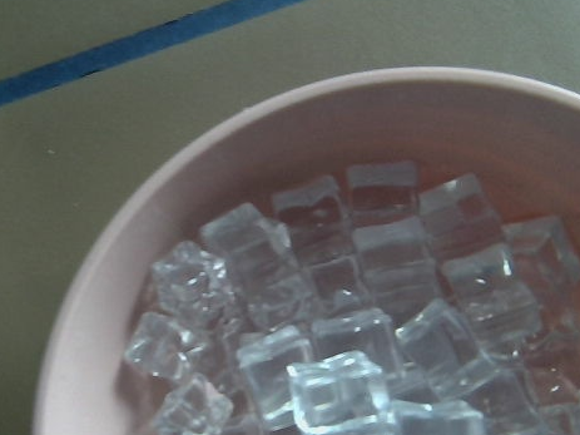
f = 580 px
<question>The ice at (381,189) less wide than 4 cm?</question>
<answer>yep</answer>
<question>Which sits in front relative to the camera, the ice at (381,189) or the pink bowl? Answer in a sentence.</question>
<answer>It's the pink bowl.</answer>
